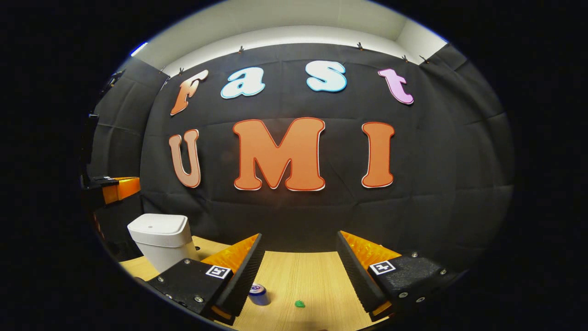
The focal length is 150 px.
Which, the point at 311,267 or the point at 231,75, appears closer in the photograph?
the point at 311,267

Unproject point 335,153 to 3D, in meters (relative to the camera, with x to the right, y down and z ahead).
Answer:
(0.149, -0.069, 0.527)

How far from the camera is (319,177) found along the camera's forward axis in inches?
20.97

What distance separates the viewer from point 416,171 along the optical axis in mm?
497

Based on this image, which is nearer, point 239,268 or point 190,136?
point 239,268

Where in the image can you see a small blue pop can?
(258,293)

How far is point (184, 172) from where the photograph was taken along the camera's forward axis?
0.58 m

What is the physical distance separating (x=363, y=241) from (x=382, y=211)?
54.5 centimetres

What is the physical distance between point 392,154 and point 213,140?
0.77 meters

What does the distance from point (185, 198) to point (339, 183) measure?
75.6 cm

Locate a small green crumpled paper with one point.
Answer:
(299, 304)

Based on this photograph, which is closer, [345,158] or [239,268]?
[239,268]

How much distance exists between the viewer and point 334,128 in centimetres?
52.3

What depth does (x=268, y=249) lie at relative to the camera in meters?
0.61

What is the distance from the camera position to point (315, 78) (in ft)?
1.74

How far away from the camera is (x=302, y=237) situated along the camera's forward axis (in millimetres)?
579

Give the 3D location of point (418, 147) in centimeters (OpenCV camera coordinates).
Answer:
(57.4, -11.7, 48.9)

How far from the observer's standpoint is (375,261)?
0.242 ft

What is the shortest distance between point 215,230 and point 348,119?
859mm
